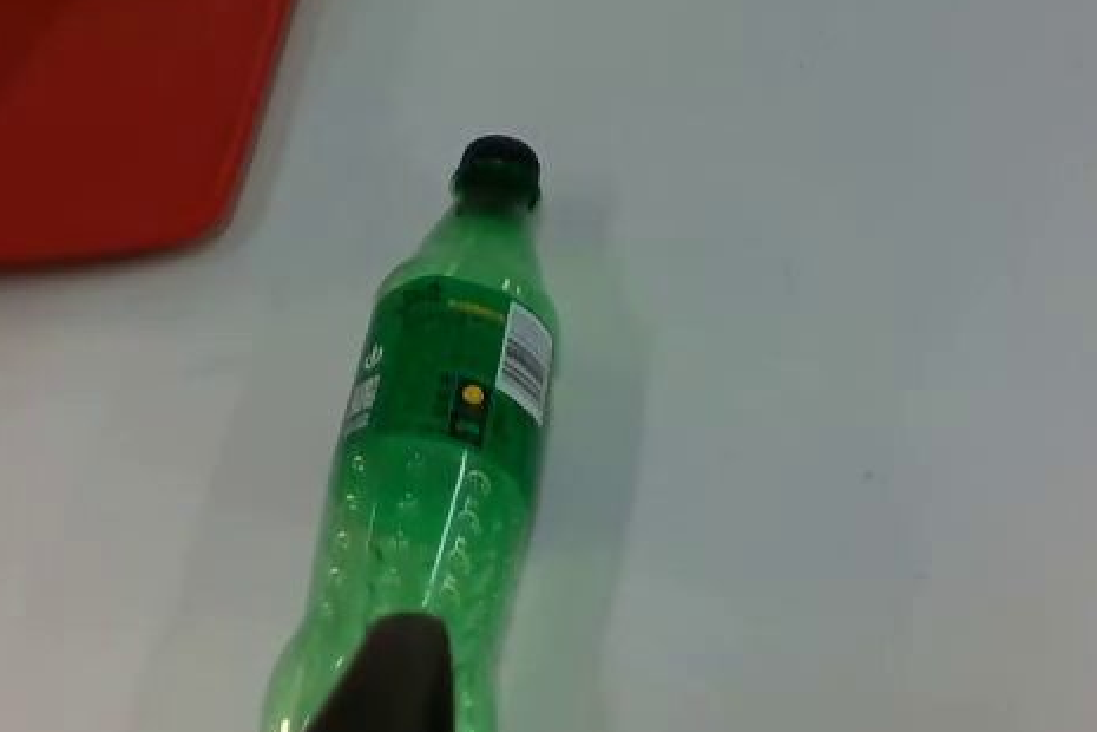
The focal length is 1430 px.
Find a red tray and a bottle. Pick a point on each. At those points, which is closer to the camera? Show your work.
Red tray: pixel (53, 105), depth: about 58.8 cm
Bottle: pixel (439, 440), depth: about 40.1 cm
Comparison: 40.1 < 58.8
Closer to the camera: bottle
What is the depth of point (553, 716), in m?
0.411
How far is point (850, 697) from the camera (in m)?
0.410
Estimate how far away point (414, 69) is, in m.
0.596
